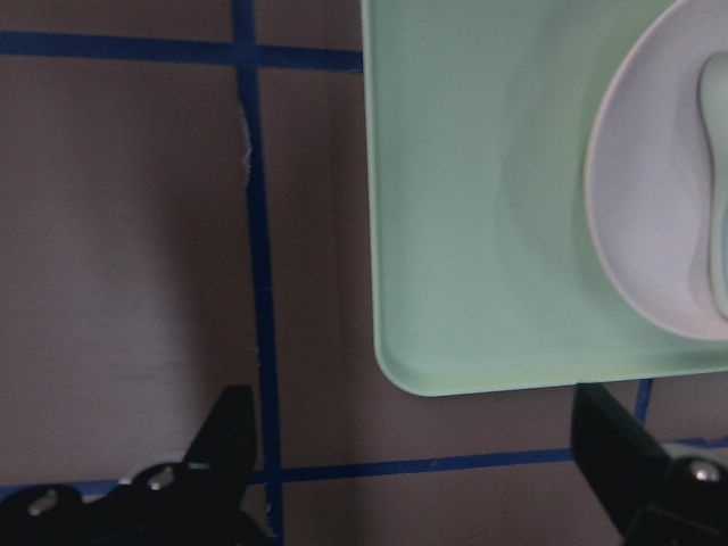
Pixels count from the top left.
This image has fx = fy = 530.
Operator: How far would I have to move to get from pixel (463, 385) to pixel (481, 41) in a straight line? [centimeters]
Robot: ~19 centimeters
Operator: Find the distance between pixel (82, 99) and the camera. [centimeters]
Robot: ~24 centimeters
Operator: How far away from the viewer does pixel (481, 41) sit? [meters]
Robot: ~0.26 meters
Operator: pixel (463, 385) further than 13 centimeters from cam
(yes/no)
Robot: yes
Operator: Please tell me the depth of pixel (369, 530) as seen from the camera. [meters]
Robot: ~0.34 meters
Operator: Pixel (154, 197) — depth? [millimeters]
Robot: ~262 millimeters
